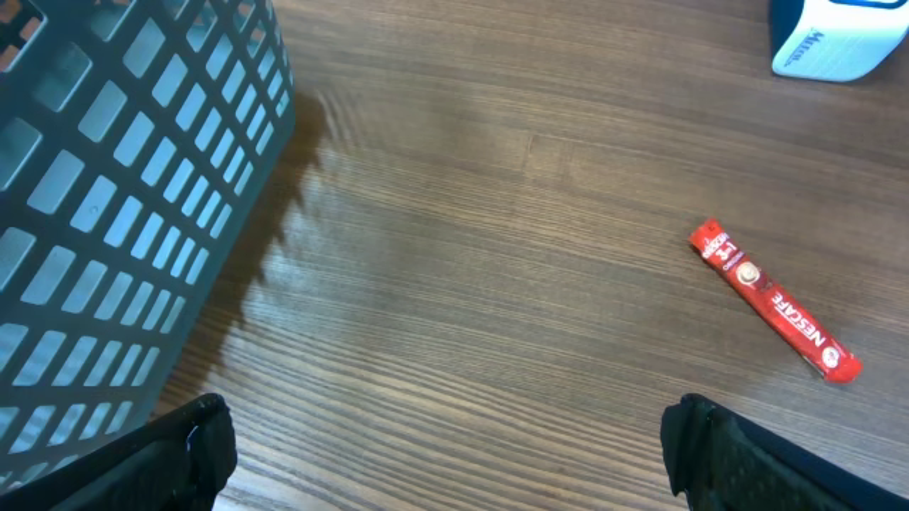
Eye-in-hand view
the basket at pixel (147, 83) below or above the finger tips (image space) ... above
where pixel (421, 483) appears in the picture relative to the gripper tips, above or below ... below
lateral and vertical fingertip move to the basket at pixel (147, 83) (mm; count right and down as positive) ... -148, -51
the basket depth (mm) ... 219
